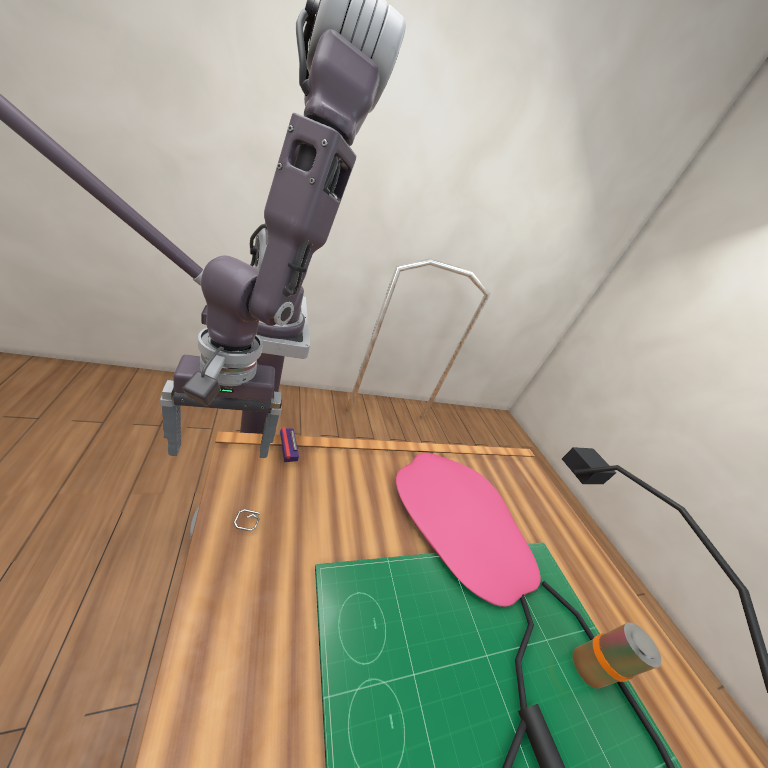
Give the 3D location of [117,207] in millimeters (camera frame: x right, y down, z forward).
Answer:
(-418, -277, 485)

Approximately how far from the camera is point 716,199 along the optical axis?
1.596 meters

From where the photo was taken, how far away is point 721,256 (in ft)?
5.090

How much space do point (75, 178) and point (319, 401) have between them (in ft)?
5.278

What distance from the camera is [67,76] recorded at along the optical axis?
3.436ft

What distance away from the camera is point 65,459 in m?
1.230

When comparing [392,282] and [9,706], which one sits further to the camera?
[392,282]

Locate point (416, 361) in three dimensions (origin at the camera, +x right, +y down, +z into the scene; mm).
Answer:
(226, -157, 2154)

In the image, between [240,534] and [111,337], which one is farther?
[111,337]

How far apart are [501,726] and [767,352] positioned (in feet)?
6.248

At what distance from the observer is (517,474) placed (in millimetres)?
894

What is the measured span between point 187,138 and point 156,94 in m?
0.137

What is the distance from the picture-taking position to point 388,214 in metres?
1.536

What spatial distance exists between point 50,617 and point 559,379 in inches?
108.78

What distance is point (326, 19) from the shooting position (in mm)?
241

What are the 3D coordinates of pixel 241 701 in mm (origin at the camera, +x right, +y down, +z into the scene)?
(-174, 388, 378)

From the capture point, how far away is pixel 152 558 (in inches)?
42.08

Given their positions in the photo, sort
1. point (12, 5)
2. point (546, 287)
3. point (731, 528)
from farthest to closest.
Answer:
1. point (546, 287)
2. point (731, 528)
3. point (12, 5)

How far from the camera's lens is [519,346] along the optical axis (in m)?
2.288

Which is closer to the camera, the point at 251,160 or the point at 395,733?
the point at 395,733

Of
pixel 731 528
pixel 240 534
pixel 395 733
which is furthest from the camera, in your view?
pixel 731 528

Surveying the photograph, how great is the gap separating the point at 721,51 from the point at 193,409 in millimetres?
3067

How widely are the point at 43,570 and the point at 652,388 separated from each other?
9.037 feet
